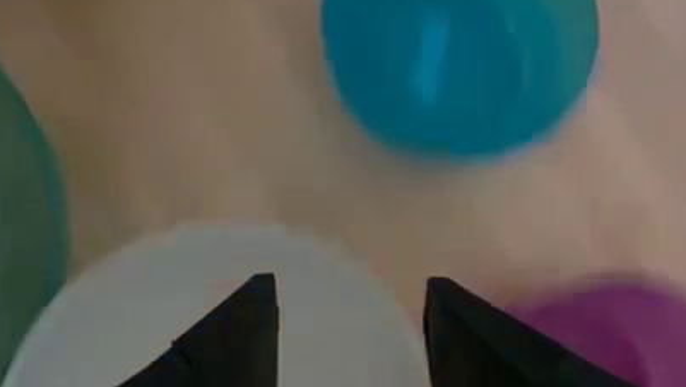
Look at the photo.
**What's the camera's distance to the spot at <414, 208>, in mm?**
276

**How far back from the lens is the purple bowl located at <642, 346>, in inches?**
11

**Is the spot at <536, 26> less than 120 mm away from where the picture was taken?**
no

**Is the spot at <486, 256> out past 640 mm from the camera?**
no

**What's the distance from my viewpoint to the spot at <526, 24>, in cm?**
28

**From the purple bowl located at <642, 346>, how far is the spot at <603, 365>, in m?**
0.02

